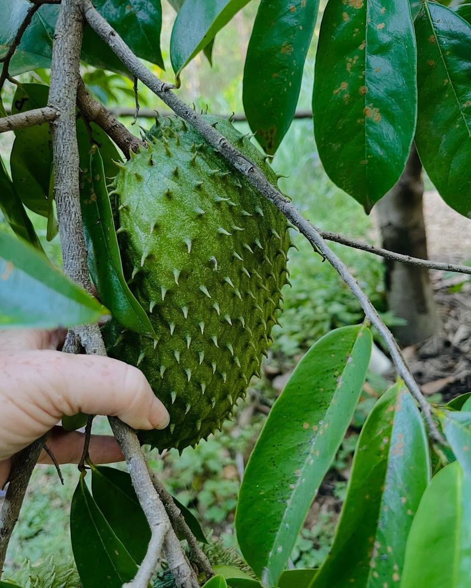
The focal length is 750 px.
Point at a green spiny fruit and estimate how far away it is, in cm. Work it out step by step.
Location: (197, 274)
Opposite edges: (197, 441), (206, 117)
Span in the image = √((206 - 197)² + (441 - 117)²) = 324 px
Physical span ≈ 19.9 cm
Distance = focal length · physical span / span in the image = 750 · 19.9 / 324 = 46.1 cm
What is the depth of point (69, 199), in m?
0.422
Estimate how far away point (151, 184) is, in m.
0.445
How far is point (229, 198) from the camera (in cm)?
45.8
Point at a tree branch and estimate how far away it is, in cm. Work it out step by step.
Location: (182, 526)
Opposite edges: (150, 471), (211, 575)
Span in the image = √((211 - 150)² + (575 - 471)²) = 121 px
Physical span ≈ 7.0 cm
Distance = focal length · physical span / span in the image = 750 · 7.0 / 121 = 43.4 cm
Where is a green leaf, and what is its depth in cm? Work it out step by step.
Location: (108, 252)
Opposite edges: (92, 151), (129, 328)
Span in the image = √((129 - 92)² + (328 - 151)²) = 181 px
Physical span ≈ 10.2 cm
Distance = focal length · physical span / span in the image = 750 · 10.2 / 181 = 42.3 cm
